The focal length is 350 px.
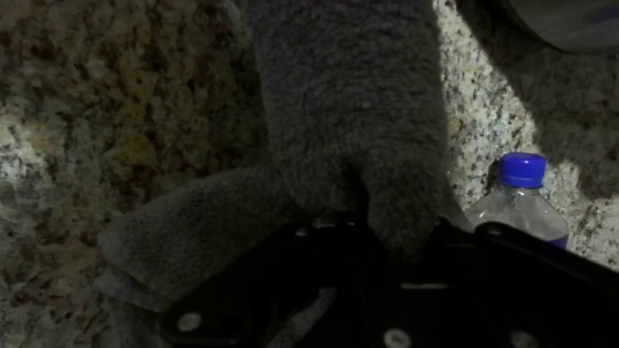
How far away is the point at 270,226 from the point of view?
16.8 centimetres

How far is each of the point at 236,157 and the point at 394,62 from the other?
14.1 centimetres

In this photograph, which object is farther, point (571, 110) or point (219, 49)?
point (571, 110)

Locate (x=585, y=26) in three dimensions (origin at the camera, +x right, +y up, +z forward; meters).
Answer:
(0.174, 0.094, 0.225)

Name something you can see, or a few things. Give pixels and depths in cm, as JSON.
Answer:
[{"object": "blue-capped bottle", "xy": [522, 212], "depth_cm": 27.3}, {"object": "grey towel", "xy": [352, 97], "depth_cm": 12.8}]

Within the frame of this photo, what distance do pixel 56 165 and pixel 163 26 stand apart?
101 mm

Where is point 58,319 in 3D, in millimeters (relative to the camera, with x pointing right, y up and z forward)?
(-161, -92, 226)

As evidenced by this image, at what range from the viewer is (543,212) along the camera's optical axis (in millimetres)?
272

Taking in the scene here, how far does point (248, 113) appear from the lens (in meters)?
0.232

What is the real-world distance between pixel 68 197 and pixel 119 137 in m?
0.047

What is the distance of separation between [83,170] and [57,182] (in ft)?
0.051

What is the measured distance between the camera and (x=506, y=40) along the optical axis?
0.283 meters

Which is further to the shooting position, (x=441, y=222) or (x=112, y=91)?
(x=112, y=91)

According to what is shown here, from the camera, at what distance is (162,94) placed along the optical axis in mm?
213

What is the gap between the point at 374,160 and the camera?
125 mm

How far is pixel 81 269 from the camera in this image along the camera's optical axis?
0.730 ft

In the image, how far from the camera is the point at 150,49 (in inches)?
8.07

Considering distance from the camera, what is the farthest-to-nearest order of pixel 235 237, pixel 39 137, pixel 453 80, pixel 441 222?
pixel 453 80 > pixel 39 137 > pixel 235 237 > pixel 441 222
